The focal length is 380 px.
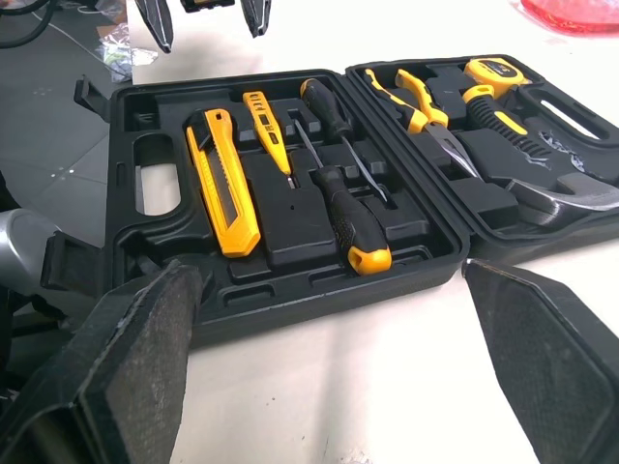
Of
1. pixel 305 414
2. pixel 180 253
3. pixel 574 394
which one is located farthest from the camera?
pixel 180 253

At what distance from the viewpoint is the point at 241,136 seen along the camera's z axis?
0.902 ft

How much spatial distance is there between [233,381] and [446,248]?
0.133 m

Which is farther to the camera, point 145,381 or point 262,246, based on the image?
point 262,246

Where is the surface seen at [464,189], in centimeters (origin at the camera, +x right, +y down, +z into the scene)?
(9.9, -2.9, 24.0)

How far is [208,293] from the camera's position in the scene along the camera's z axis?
0.197 m

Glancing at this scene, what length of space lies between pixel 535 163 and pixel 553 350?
24.3cm

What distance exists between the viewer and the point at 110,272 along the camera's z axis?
18.3 cm

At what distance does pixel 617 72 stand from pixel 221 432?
1.816 feet

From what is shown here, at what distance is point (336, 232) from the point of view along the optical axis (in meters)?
0.221

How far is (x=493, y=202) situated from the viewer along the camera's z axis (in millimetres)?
235

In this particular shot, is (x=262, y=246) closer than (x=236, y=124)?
Yes

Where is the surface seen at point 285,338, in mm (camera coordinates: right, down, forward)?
(-12, 52, 190)

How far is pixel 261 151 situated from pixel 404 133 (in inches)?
4.15

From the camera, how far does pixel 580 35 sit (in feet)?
1.709

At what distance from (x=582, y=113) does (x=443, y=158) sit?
0.505ft

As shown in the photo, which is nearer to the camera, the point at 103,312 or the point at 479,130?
the point at 103,312

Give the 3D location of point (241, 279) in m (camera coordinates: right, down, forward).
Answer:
(-0.036, 0.024, 0.204)

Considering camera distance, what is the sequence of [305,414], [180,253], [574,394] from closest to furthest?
[574,394] → [305,414] → [180,253]

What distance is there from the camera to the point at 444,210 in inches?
8.82

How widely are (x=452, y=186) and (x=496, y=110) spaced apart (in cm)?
12.1

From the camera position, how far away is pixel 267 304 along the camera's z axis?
17.6 centimetres

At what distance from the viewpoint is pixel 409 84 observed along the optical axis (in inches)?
13.26
